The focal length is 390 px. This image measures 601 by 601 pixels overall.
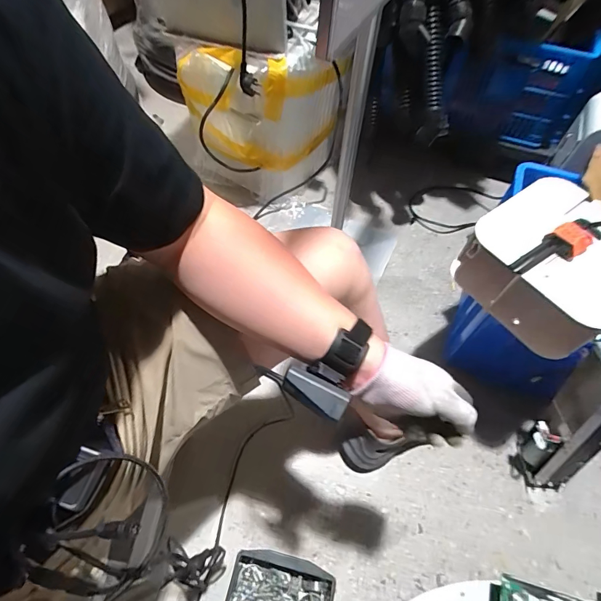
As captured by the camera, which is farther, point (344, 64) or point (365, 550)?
point (344, 64)

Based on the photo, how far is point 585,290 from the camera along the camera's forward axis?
0.565 metres

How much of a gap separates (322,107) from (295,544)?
1.043 metres

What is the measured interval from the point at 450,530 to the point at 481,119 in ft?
3.639

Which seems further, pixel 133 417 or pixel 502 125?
pixel 502 125

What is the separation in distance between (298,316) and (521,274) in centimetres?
38.5

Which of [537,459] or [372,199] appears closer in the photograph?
[537,459]

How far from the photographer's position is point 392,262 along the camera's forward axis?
43.05 inches

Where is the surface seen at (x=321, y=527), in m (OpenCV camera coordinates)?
(0.042, 0.445, 0.757)

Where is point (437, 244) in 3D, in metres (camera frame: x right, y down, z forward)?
(0.411, -0.169, 1.157)

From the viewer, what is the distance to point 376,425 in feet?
2.381

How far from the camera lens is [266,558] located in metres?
0.668

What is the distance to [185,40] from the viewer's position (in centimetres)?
91.2

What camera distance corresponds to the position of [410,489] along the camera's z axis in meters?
0.792

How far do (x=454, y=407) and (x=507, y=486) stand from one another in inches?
23.02

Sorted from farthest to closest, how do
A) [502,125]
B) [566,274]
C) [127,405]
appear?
[502,125]
[566,274]
[127,405]

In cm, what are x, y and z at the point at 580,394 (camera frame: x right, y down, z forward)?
(51.9, 17.4, 71.5)

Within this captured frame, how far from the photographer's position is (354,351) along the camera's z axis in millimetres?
379

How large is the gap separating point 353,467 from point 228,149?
0.851m

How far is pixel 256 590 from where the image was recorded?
667 mm

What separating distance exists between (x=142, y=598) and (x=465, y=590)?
543 millimetres

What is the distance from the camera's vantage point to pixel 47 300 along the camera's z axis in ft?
0.782

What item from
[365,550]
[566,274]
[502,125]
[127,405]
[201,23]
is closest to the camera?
[127,405]
